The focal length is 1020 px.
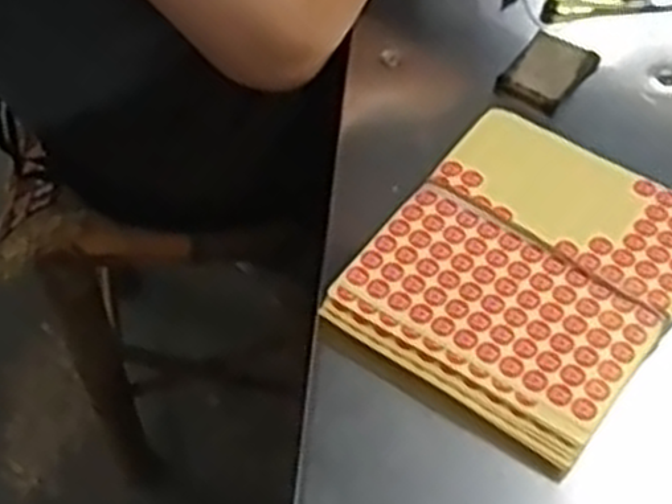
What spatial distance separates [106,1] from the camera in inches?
27.73

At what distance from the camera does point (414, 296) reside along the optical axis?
1.866 ft

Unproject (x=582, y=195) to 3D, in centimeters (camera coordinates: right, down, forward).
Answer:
(14.4, -3.2, 61.5)

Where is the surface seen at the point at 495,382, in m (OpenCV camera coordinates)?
(0.083, 0.069, 0.541)

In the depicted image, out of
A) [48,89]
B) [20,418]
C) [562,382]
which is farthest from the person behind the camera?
[20,418]

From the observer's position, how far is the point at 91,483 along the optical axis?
1289 mm

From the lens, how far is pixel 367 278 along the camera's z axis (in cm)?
57.5

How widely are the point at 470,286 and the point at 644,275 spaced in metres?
0.096

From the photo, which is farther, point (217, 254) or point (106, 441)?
point (106, 441)

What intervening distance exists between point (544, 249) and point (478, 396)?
100mm

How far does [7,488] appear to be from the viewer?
130.7 cm

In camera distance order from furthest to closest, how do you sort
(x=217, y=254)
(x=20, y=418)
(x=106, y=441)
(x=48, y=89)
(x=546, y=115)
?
(x=20, y=418), (x=106, y=441), (x=217, y=254), (x=48, y=89), (x=546, y=115)

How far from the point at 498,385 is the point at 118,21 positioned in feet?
1.225

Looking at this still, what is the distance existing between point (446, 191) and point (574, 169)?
0.263ft

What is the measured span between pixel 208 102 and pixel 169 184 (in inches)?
4.39

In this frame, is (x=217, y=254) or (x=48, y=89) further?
(x=217, y=254)

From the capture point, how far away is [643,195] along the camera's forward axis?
0.619m

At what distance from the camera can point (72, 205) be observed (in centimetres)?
95.4

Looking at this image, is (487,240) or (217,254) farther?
(217,254)

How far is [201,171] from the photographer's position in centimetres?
86.0

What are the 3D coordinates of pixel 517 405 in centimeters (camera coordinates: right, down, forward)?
(9.4, 8.0, 53.5)

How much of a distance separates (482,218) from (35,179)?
54.1 cm

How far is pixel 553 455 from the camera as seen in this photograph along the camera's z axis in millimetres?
527
